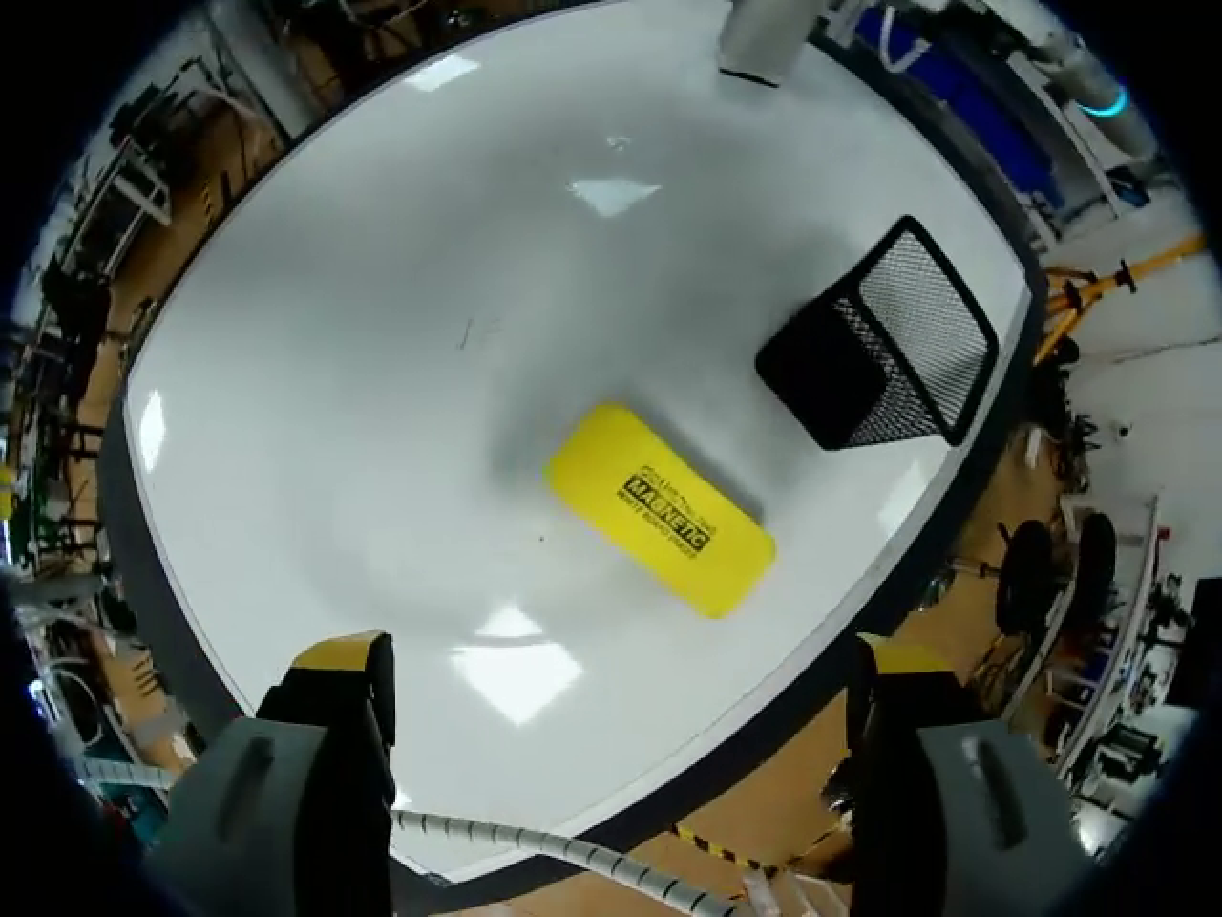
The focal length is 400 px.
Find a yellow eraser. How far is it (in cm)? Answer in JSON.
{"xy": [617, 476], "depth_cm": 17.6}
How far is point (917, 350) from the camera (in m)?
0.168
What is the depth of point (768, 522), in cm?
20.8
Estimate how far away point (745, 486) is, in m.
0.208
